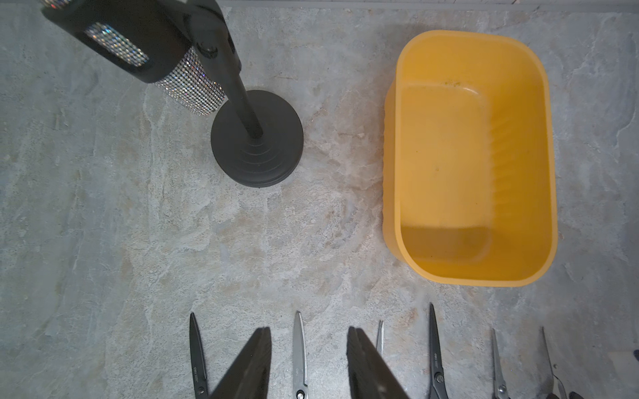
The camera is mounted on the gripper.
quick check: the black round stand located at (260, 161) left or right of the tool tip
Left.
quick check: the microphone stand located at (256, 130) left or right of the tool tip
Left.
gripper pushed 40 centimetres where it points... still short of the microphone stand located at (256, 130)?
No.
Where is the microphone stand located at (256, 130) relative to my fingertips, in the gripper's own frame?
Left 2.4 inches; up 1.8 inches; forward 7.2 inches.
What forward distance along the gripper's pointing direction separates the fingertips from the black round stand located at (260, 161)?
Roughly 7.3 inches.
